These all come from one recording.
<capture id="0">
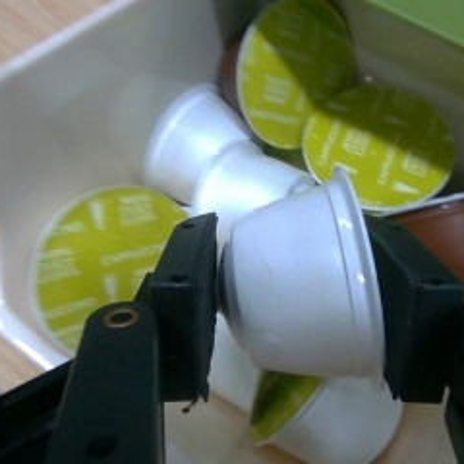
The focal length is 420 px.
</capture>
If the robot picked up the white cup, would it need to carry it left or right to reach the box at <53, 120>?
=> Left
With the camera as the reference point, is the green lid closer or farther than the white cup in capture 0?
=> Farther
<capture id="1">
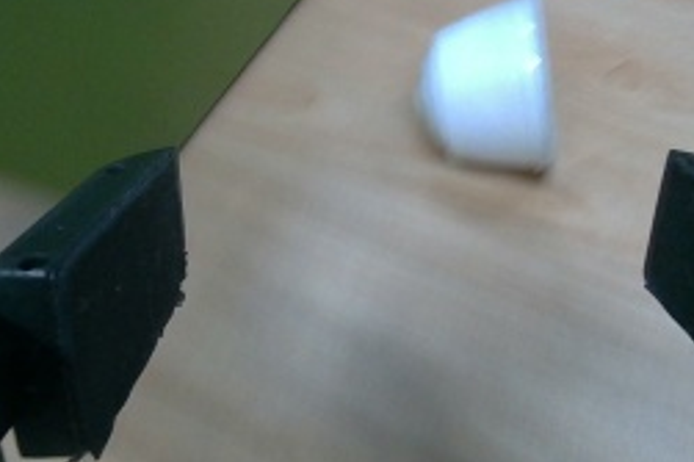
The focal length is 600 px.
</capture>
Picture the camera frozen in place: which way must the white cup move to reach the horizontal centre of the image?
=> Left
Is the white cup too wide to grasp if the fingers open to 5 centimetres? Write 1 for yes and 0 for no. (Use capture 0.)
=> 0
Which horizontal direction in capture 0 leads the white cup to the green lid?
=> Left
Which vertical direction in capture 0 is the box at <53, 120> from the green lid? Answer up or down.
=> Up
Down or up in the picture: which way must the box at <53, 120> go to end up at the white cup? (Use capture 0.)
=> Down
